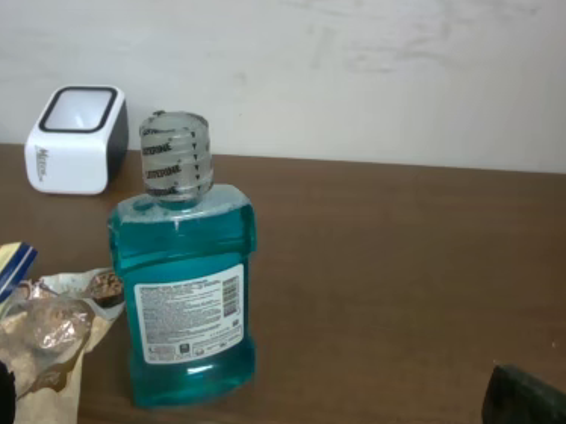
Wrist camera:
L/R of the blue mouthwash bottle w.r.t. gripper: left
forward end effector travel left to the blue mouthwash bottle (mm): 141
